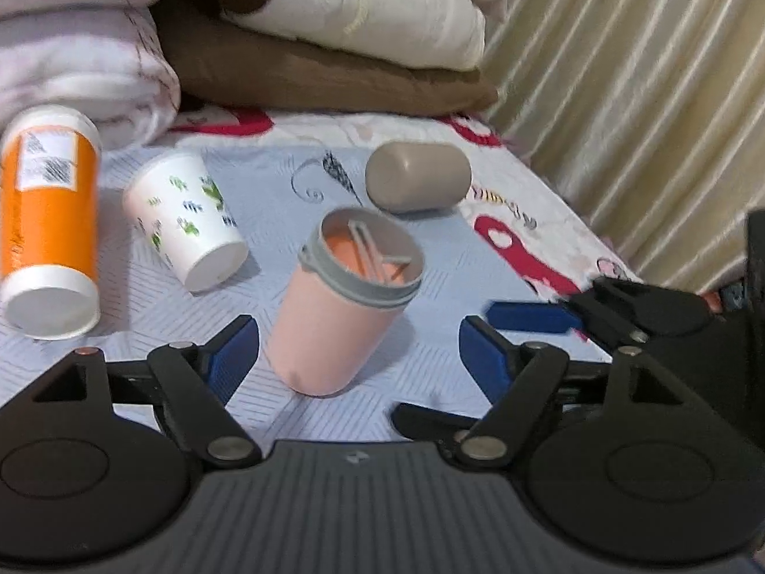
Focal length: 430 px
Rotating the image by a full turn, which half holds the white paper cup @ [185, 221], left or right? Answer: left
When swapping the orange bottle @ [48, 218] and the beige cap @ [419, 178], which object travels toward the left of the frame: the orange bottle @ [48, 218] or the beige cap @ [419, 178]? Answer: the beige cap
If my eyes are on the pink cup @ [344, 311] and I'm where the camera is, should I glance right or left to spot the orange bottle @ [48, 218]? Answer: left
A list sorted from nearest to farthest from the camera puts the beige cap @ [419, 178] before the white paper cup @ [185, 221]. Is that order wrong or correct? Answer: wrong
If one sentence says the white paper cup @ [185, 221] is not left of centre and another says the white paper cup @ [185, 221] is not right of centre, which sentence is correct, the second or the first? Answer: the second
